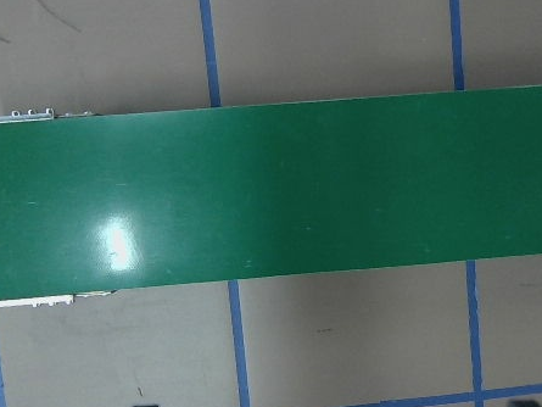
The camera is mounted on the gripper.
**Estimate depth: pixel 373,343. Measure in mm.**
Approx. 570 millimetres.

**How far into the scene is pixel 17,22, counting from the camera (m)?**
Approx. 0.543 metres.

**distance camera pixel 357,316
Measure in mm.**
Approx. 568 millimetres.

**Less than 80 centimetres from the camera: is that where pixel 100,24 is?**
Yes.

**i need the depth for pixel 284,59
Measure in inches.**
Approx. 21.7 inches.

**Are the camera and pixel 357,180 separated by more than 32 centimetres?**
Yes.

